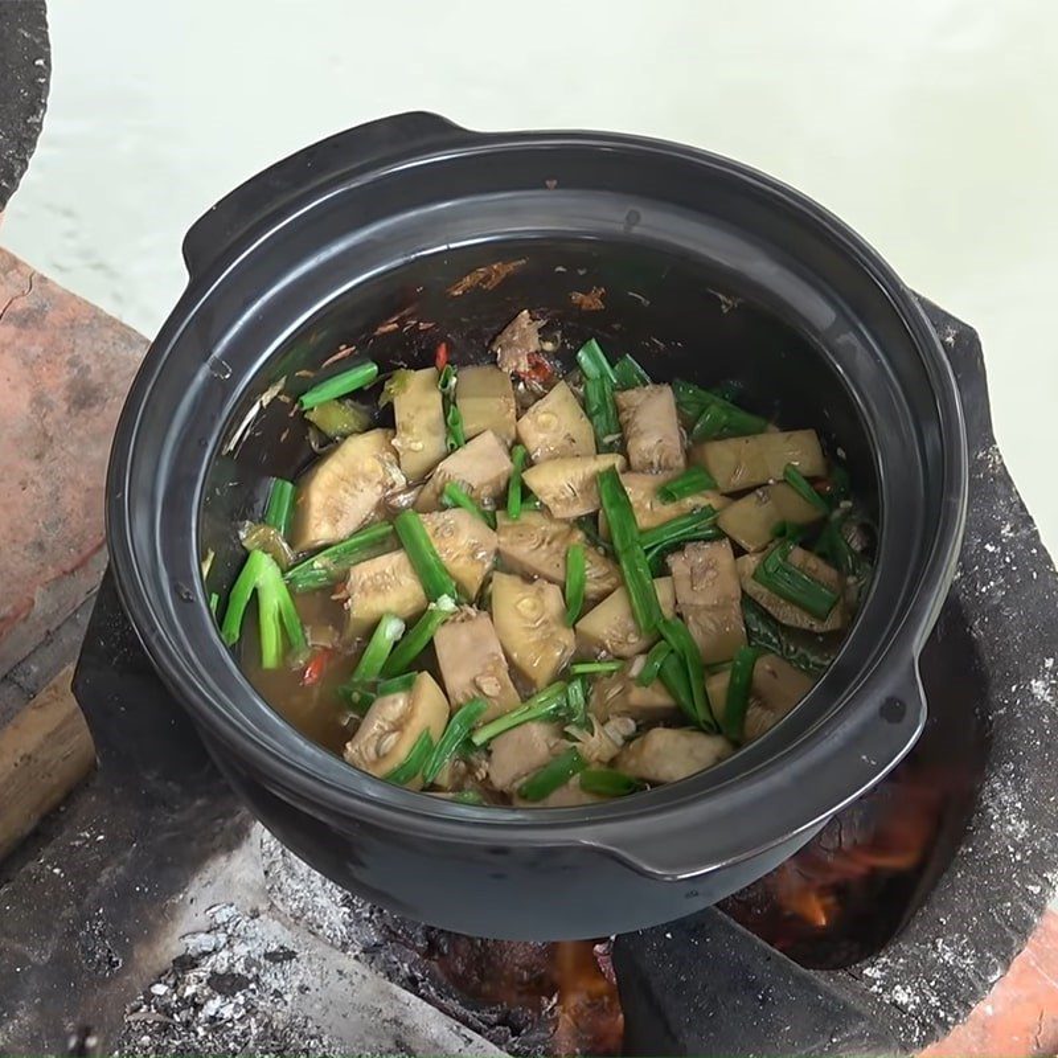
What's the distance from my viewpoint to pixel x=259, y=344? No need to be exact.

Roughly 60 cm

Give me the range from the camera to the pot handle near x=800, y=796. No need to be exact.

Roughly 49 cm

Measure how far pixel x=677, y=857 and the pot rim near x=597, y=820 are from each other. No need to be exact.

Roughly 2 cm

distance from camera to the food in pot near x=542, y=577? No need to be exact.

Roughly 64 cm

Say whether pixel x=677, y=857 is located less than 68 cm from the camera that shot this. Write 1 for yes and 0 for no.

1

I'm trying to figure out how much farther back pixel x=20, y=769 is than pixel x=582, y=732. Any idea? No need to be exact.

Roughly 18 cm

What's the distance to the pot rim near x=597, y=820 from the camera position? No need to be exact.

Roughly 48 cm

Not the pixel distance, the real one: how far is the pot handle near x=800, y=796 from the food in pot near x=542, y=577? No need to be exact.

Roughly 17 cm

